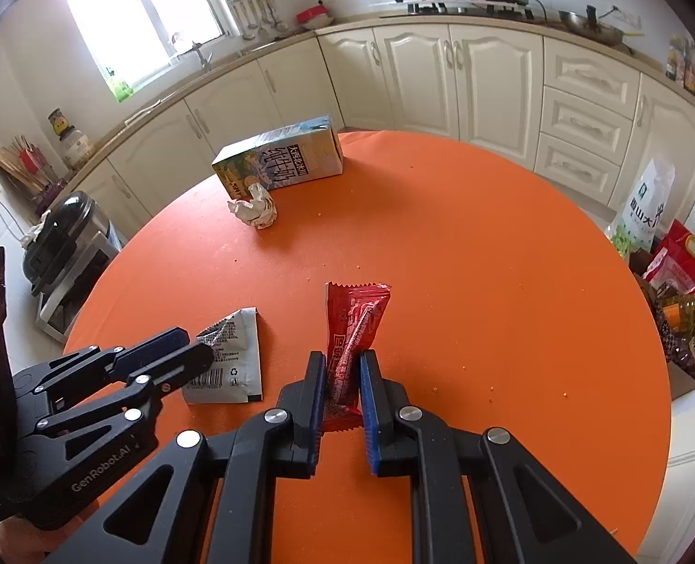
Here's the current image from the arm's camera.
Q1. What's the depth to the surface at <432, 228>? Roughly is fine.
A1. ~195 mm.

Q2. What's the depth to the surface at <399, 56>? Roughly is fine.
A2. ~1098 mm.

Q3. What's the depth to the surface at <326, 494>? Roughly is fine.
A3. ~112 mm.

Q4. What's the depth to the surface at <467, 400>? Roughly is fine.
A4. ~124 mm.

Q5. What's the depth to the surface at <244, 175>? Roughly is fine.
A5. ~257 mm.

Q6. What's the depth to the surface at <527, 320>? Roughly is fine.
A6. ~139 mm.

